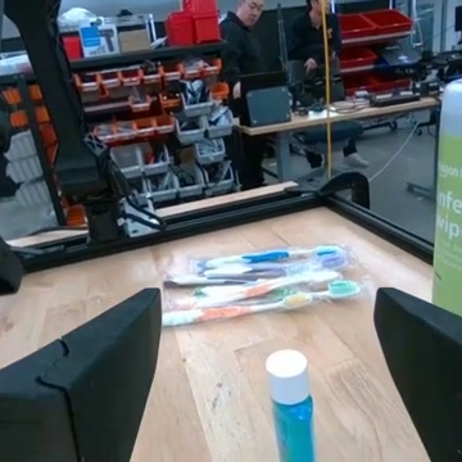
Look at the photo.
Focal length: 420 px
Along the camera's viewing axis, the toothbrush at pixel (344,289) is 43.9 cm out.
The distance from the fingertips to the white cap at pixel (286,363) is 13.0 cm.
The side of the gripper that the toothbrush at pixel (344,289) is on is the right.
